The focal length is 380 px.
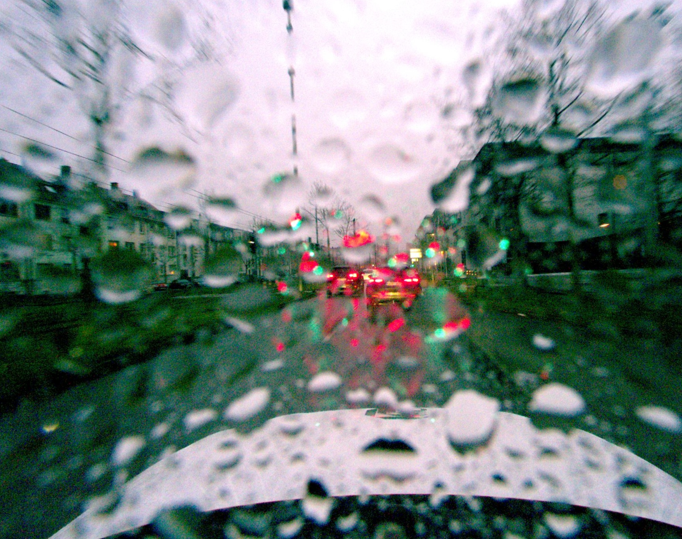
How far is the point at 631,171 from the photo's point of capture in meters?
10.8

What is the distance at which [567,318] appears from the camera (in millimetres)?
8025

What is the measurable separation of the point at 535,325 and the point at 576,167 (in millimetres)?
5344

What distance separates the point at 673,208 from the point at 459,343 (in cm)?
1573

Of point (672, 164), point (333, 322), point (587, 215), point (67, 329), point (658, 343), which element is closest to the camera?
point (658, 343)

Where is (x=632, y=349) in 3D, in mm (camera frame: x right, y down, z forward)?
(4619, 1249, 5416)

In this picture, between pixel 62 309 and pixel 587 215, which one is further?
pixel 587 215

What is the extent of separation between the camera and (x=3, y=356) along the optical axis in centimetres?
700

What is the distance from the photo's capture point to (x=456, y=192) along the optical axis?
16.5 meters

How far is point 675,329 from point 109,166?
1097 cm

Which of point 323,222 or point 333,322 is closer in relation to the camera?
point 333,322

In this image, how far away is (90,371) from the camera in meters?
6.28

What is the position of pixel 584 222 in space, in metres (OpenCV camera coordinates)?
(33.42, -6.31, 47.56)

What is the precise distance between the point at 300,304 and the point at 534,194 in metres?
9.95

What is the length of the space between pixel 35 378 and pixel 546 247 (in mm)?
70224

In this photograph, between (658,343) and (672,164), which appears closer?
(658,343)

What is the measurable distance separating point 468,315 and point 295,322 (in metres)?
4.98

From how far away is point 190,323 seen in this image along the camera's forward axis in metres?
9.99

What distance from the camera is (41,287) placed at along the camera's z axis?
4468 cm

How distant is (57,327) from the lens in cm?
1188

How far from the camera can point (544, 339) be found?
21.4 feet

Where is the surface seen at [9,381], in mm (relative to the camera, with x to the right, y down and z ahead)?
(-4120, 1389, 5408)

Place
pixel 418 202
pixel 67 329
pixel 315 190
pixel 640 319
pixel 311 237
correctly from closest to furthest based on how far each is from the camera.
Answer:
pixel 640 319, pixel 67 329, pixel 311 237, pixel 315 190, pixel 418 202
